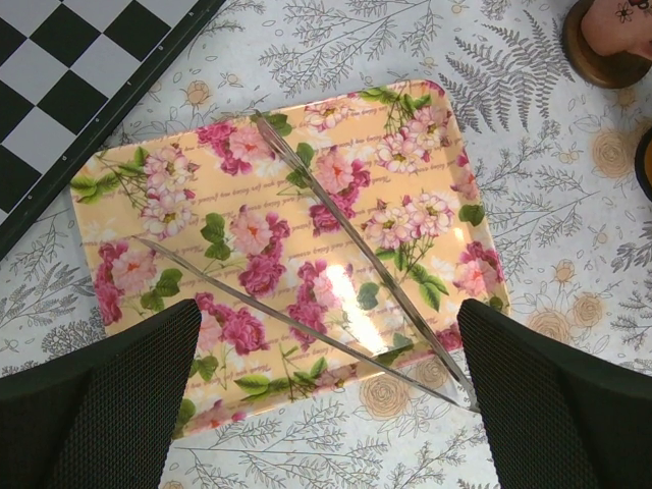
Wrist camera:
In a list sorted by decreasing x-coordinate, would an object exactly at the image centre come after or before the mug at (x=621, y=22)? After.
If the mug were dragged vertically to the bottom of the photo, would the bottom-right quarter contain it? Yes.
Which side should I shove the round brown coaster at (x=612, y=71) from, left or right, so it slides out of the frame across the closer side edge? Left.
